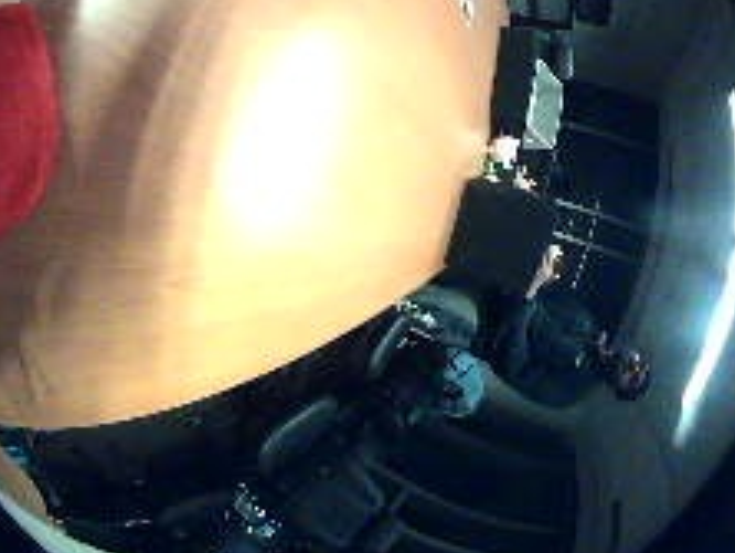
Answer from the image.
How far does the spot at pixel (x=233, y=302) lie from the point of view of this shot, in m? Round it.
About 0.18 meters.

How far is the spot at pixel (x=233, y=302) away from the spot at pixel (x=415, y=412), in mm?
About 1896 millimeters.

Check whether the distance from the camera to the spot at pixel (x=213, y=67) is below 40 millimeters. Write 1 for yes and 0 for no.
0

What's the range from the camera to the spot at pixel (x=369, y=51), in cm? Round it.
About 17 centimeters.

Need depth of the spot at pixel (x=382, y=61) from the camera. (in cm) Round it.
About 19 centimeters.

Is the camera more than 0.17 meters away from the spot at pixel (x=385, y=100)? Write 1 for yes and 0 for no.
1

